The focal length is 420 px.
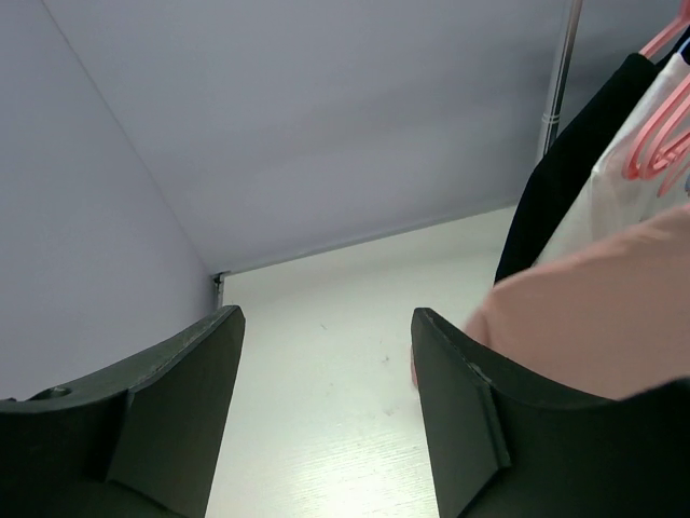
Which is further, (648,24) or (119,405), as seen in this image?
(648,24)

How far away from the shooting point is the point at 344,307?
0.764 m

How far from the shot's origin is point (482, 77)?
714 mm

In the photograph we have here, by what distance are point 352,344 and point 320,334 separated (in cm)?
6.3

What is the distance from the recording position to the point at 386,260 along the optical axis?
0.826 metres

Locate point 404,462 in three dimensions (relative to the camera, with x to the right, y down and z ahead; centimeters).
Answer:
(8.5, 25.8, 55.0)

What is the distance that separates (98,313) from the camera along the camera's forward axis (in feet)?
1.669

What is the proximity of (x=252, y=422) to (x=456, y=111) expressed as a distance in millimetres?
626

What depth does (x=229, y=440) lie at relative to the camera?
0.626 meters

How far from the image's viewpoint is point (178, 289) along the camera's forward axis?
2.431ft

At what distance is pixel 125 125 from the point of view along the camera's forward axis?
682 millimetres

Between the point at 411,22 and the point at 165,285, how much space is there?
0.571m

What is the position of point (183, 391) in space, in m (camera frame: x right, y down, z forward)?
(-0.036, 0.029, 0.096)

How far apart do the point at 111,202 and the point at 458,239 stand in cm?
60.4

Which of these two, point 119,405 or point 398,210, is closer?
point 119,405

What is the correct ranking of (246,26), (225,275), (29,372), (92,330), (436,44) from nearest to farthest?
1. (29,372)
2. (92,330)
3. (246,26)
4. (436,44)
5. (225,275)

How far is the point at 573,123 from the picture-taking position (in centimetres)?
47.8

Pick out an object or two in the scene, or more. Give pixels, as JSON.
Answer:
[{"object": "shirt", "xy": [604, 313]}]
